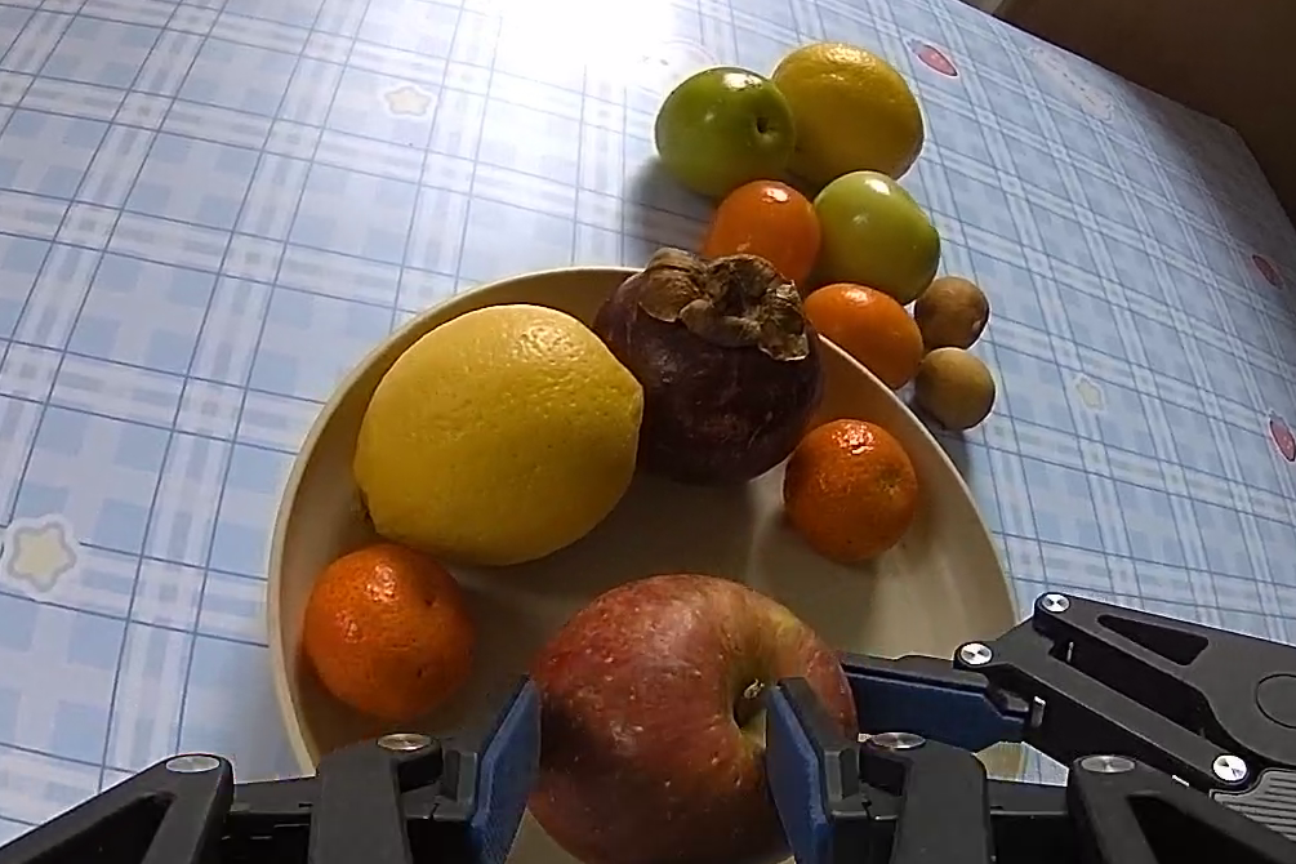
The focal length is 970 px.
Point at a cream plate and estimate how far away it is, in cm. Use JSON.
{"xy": [931, 596], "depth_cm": 26.2}
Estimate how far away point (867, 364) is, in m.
0.282
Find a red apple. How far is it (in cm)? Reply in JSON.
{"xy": [653, 682], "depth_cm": 14.0}
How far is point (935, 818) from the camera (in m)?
0.082
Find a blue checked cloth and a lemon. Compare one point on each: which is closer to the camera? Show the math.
Blue checked cloth: pixel (165, 78), depth ≈ 25.8 cm
Lemon: pixel (494, 444), depth ≈ 18.2 cm
Depths: 18.2 < 25.8
Closer: lemon
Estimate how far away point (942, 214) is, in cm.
38.4
